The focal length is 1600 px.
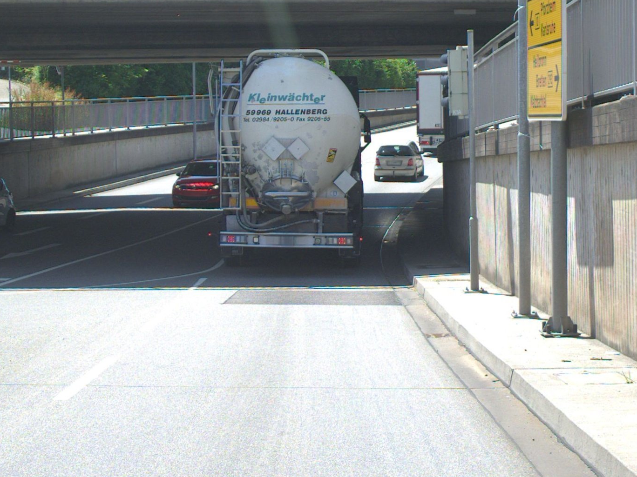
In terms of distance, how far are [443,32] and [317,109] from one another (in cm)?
1556

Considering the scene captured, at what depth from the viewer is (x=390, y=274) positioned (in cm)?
2760

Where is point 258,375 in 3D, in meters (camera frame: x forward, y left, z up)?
(14.02, 0.53, -1.20)

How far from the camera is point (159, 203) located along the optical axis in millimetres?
51082

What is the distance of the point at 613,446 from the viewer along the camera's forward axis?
928 cm

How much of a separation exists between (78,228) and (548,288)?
77.8 feet

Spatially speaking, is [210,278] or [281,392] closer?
[281,392]

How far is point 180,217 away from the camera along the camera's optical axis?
4524 cm

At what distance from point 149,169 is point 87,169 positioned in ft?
24.4

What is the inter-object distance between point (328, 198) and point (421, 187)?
31.4m

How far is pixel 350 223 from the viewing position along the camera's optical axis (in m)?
26.7

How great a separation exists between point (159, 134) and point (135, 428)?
56.8 m

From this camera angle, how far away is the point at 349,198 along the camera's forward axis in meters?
27.2

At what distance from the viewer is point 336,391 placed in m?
13.0

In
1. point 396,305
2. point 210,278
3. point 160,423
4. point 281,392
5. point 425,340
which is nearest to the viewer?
point 160,423

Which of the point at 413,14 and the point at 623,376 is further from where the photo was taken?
the point at 413,14

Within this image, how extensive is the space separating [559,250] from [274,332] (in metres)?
3.39

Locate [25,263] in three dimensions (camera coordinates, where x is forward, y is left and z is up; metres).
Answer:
(30.44, 5.58, -0.48)

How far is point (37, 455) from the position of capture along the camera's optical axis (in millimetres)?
9730

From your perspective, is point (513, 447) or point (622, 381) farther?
point (622, 381)

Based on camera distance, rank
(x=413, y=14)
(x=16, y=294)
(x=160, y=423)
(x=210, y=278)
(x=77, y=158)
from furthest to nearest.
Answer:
(x=77, y=158)
(x=413, y=14)
(x=210, y=278)
(x=16, y=294)
(x=160, y=423)

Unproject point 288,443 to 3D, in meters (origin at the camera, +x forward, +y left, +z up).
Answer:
(10.22, 0.19, -1.30)

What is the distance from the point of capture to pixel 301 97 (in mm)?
26421
